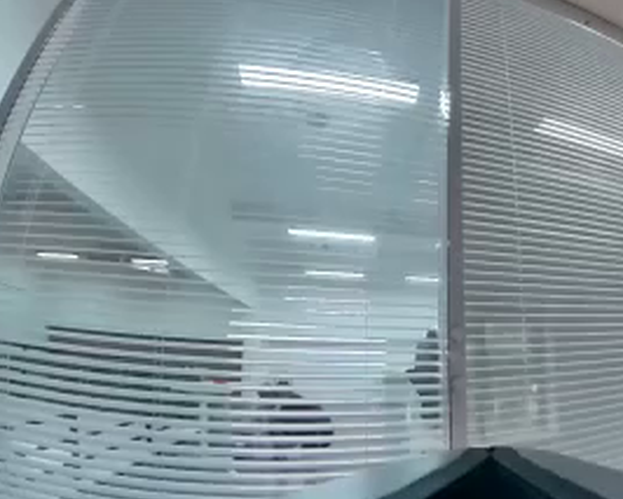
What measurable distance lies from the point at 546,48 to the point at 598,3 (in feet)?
1.417

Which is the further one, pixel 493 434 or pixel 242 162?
pixel 242 162

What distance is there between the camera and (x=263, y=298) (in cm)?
66.9

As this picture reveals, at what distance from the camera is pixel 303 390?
0.618m

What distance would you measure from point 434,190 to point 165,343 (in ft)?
1.903

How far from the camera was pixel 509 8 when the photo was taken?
0.847 m

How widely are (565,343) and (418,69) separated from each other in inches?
28.38

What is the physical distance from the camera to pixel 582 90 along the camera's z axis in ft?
2.442

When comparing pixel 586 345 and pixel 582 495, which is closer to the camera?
pixel 582 495

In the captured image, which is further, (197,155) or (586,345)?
(197,155)

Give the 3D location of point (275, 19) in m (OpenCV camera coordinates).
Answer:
(-0.128, -0.552, 0.859)

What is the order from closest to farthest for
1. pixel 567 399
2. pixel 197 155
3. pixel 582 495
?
pixel 582 495 → pixel 567 399 → pixel 197 155

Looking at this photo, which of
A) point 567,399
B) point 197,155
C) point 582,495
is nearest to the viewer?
point 582,495

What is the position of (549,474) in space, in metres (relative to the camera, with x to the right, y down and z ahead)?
(0.053, 0.057, 0.063)

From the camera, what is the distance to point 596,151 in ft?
2.247

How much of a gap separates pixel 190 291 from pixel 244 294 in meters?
0.100

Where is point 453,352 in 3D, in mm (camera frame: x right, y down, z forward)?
(247, 191, 598)

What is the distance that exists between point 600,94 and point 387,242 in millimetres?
779

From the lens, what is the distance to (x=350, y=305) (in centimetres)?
64.8

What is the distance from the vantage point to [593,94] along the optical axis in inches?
29.01

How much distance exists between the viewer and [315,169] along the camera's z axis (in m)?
0.730

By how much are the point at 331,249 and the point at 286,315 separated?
142mm

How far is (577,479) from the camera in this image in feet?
0.187
